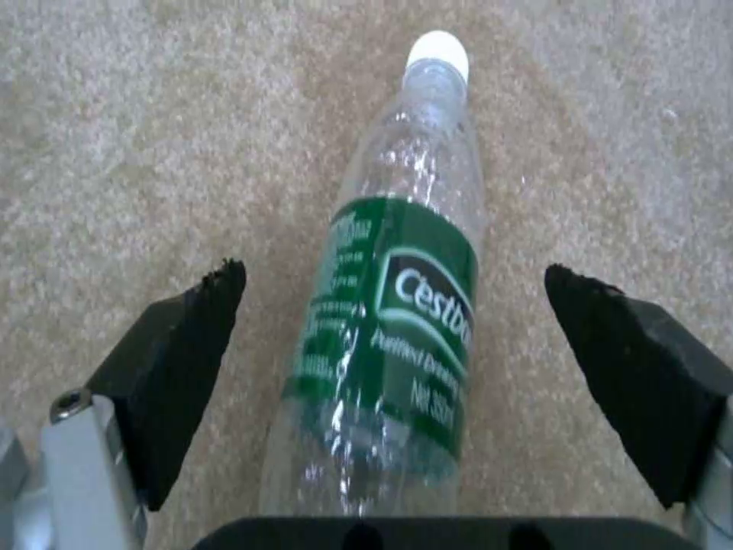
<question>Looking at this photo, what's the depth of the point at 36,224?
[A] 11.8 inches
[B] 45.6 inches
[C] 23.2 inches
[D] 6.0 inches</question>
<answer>D</answer>
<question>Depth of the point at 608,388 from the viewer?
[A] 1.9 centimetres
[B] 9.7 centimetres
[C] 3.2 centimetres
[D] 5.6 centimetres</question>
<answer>B</answer>
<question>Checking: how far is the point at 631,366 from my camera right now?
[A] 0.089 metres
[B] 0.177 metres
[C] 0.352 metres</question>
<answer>A</answer>
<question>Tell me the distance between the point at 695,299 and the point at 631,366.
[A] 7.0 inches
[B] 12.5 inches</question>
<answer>A</answer>
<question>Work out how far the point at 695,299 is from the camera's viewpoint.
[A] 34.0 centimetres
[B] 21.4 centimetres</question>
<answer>B</answer>
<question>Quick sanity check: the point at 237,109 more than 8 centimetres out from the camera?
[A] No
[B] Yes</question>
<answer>B</answer>
